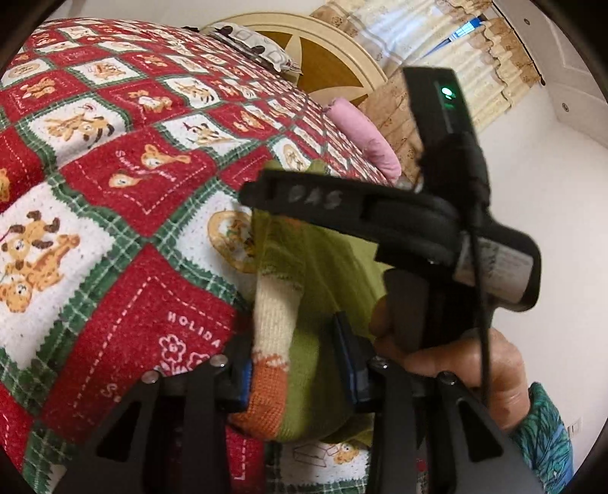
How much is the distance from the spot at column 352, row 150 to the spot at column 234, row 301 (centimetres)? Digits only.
90.7
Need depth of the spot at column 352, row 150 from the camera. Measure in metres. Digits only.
0.848
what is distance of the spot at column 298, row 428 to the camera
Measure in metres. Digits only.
0.074
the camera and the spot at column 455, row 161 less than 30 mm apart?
no
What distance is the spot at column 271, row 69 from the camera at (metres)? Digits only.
0.897
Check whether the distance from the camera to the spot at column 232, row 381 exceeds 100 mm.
no
